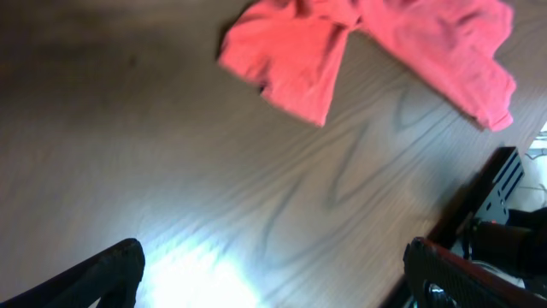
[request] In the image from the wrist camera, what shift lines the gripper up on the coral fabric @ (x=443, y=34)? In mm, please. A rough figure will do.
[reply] Right: 240 mm / up: 53 mm
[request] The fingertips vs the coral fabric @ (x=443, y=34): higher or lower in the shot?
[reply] Lower
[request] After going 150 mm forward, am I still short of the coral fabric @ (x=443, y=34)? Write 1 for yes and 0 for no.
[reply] 1
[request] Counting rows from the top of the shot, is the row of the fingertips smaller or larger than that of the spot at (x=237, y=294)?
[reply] Smaller
